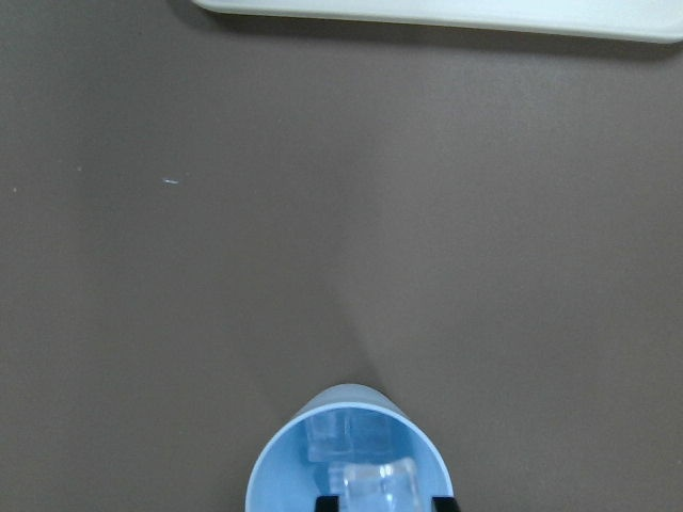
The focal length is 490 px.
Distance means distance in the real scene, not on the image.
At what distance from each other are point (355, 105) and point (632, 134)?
0.152 metres

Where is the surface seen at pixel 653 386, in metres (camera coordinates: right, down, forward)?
(0.165, 0.070, 0.262)

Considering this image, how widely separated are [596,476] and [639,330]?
8.1 cm

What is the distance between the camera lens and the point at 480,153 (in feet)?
0.886

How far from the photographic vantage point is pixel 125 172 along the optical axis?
0.273 meters

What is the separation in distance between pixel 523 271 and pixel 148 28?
24.8cm

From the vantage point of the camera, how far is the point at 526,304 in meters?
0.265

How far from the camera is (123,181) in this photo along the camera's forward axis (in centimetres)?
27.3

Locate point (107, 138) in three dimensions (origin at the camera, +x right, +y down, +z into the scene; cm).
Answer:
(-13.1, -6.5, 27.4)

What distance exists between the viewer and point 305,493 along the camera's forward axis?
0.240 m

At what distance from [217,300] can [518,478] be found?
0.186 metres

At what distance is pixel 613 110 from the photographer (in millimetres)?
270

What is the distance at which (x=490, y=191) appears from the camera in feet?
0.882

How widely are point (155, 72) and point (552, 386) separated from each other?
0.909ft

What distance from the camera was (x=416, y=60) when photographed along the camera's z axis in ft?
0.896

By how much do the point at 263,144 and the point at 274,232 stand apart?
0.049 m

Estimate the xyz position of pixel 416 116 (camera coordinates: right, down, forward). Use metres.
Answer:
(0.041, -0.076, 0.272)

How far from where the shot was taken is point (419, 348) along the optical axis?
26.5 centimetres
